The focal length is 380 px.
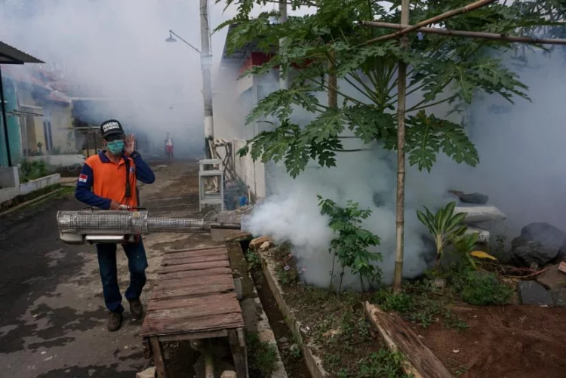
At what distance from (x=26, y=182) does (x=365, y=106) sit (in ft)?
36.6

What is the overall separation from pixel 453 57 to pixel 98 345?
4.47 meters

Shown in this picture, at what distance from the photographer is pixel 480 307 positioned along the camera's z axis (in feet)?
11.8

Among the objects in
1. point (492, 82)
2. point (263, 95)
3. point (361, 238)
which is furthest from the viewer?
point (263, 95)

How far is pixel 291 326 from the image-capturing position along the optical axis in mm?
3941

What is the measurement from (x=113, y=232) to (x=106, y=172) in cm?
74

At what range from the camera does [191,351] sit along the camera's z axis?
12.0ft

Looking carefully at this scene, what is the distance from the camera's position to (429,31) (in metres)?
2.96

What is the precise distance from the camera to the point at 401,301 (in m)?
3.55

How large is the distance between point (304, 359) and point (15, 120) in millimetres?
14769

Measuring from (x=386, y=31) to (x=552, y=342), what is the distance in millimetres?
3059

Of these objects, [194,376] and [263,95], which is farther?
[263,95]

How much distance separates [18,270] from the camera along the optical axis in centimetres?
577

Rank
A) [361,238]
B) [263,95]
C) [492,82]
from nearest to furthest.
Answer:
[492,82] → [361,238] → [263,95]

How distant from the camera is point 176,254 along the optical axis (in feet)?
14.4

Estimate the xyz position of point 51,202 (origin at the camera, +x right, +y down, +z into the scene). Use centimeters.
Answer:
(-662, 39, 1091)

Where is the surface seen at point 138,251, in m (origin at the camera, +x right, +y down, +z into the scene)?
(-1.50, 0.65, 3.97)

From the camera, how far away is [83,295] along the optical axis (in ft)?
15.9

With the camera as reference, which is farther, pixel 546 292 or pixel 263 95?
pixel 263 95

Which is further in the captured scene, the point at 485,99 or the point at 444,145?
the point at 485,99

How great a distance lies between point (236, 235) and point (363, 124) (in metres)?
3.87

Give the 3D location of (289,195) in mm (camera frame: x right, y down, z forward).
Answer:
(82, 87, 4879)

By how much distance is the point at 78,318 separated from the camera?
430cm
